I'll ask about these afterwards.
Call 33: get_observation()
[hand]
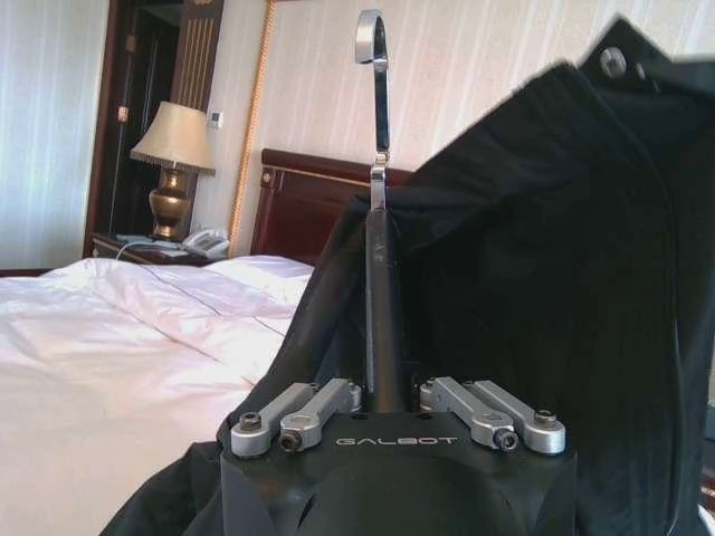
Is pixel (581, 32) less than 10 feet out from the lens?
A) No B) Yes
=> B
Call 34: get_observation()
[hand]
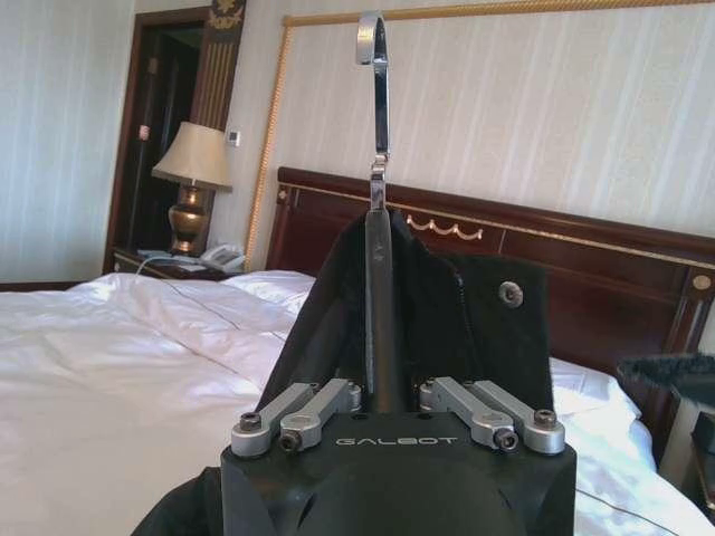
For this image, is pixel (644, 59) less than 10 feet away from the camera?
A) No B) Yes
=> B
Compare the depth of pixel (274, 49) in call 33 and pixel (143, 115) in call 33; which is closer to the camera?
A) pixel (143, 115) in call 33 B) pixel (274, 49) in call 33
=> B
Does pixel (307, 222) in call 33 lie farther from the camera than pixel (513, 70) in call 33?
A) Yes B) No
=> A
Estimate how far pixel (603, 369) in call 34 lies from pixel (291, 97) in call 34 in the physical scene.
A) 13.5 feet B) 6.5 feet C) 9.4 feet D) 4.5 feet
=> B
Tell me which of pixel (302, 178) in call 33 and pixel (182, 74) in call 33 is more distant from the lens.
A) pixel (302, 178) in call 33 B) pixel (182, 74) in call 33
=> B
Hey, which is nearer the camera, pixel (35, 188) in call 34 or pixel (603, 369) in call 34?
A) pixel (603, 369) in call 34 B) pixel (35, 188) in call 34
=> A
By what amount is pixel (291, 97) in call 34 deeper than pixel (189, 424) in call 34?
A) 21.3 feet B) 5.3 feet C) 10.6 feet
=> B
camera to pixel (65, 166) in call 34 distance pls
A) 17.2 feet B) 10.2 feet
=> B
